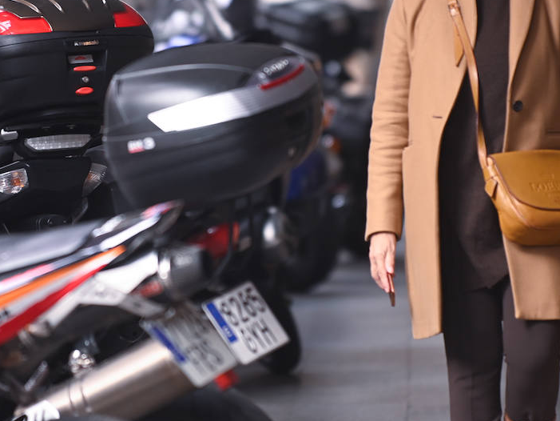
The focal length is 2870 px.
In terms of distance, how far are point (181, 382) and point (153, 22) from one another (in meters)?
11.1

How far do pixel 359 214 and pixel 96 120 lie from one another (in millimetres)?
13276

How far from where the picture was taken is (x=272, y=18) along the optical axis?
2142cm

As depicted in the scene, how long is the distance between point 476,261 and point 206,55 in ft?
5.23

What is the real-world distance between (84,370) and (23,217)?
237 cm

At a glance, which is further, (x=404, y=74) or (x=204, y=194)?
(x=404, y=74)

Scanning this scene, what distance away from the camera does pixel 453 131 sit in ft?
21.9

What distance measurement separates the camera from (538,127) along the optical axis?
6628 millimetres

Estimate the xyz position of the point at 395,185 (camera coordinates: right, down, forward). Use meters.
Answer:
(0.27, -0.06, 6.79)

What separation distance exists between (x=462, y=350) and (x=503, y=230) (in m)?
0.41

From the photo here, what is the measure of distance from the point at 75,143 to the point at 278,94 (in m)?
2.62

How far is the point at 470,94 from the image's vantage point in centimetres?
667

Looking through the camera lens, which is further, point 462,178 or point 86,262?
point 462,178

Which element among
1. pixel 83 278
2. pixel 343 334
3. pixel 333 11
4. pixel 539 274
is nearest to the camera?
pixel 83 278

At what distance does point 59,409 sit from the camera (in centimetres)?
518

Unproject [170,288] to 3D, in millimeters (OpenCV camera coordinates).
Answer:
(-188, 134, 4929)

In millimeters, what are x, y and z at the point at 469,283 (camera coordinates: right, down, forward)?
(439, 170, 6663)

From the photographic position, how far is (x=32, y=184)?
758 centimetres

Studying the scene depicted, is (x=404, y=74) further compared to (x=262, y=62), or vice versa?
(x=404, y=74)

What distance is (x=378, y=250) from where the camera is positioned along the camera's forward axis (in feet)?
21.9

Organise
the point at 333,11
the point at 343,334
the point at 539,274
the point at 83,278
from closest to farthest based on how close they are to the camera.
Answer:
1. the point at 83,278
2. the point at 539,274
3. the point at 343,334
4. the point at 333,11

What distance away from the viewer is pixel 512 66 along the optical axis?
258 inches

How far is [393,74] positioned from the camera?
6831mm
